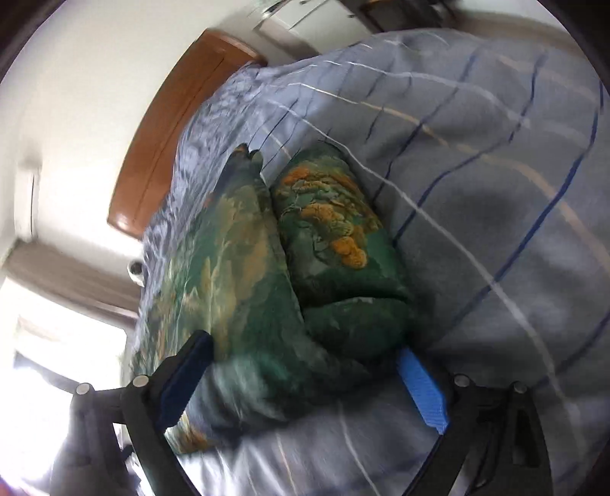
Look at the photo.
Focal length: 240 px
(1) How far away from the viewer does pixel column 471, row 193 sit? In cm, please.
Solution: 6.5
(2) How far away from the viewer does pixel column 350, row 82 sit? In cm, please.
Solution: 16.8
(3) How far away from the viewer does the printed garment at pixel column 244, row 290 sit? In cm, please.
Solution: 9.7
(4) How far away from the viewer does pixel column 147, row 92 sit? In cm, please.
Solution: 108.8
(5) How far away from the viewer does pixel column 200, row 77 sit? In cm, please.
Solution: 109.6
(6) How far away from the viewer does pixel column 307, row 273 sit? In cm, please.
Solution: 9.3
